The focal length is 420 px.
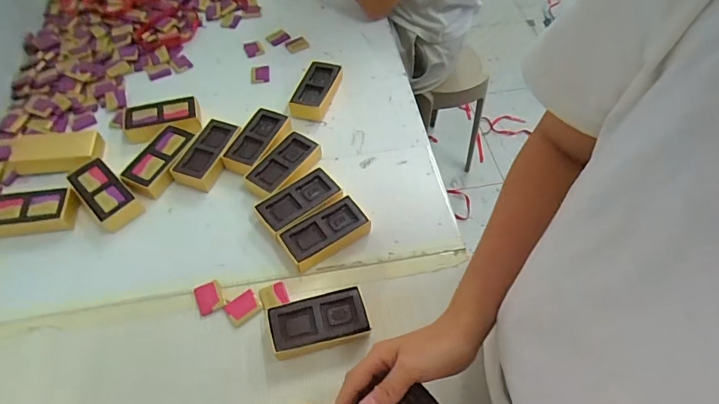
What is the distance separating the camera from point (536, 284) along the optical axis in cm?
29.6

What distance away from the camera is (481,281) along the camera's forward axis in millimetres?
354

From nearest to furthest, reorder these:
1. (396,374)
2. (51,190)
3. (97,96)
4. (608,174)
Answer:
(608,174) < (396,374) < (51,190) < (97,96)

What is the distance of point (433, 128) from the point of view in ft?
5.185

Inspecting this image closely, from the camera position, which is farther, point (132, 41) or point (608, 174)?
point (132, 41)

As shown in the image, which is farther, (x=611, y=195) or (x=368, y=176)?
(x=368, y=176)

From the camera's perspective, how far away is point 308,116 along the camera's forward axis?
2.297 ft

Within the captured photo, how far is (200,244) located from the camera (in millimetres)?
585

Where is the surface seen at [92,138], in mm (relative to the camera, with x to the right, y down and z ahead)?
(-418, -99, 659)

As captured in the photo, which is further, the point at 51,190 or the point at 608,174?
the point at 51,190

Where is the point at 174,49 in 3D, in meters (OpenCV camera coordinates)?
(-0.353, -0.292, 0.806)

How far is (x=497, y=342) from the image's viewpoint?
34.7 centimetres

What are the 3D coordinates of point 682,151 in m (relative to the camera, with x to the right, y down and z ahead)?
(0.148, -0.023, 0.194)

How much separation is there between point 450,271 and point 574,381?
289 millimetres

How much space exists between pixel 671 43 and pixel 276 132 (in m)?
0.538

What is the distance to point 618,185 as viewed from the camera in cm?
22.5

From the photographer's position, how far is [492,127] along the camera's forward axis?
5.344 feet

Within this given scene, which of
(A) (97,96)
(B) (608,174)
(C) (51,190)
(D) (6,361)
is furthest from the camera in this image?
(A) (97,96)

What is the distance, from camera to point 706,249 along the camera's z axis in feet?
0.617

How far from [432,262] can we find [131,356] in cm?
39.0

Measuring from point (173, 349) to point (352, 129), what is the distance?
0.410m

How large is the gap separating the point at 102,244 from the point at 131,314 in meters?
0.121

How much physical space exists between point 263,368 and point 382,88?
1.631 feet
